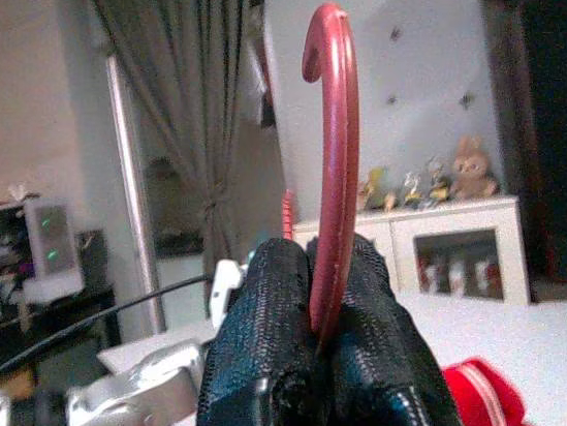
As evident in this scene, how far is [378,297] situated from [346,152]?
0.024 m

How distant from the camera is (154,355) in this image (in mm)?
331

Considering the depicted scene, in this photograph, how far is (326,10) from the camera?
64 mm

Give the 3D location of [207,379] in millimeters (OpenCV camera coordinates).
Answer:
(-11, 24, 60)

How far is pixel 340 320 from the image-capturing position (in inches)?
2.51

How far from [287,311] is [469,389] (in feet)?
1.289

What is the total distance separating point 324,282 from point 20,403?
306 mm

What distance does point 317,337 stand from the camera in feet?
0.209

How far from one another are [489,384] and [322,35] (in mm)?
418

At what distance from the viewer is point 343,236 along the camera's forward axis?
2.39 inches

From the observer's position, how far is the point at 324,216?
62 mm

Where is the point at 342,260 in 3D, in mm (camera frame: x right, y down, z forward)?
(9, 7, 62)

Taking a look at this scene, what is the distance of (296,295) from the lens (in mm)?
66

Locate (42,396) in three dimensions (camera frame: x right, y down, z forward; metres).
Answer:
(-0.167, 0.127, 0.282)

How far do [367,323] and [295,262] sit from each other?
0.019 metres

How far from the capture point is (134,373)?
1.047 ft

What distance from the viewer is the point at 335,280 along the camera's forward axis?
0.062 metres
